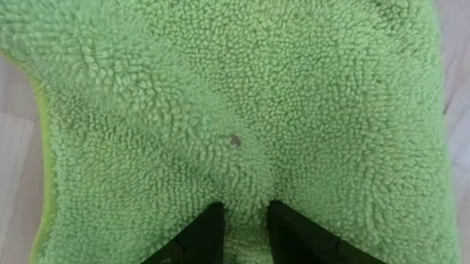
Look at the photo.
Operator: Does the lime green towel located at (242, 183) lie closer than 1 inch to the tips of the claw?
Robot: yes
